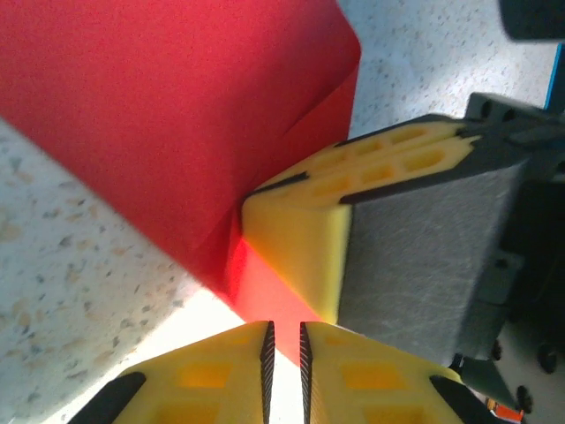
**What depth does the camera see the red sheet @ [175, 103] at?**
3.3 in

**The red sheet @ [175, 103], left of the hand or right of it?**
left

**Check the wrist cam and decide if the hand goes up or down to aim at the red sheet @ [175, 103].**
up

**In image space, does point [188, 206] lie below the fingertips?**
no

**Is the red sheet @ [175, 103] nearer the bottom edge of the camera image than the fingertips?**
no

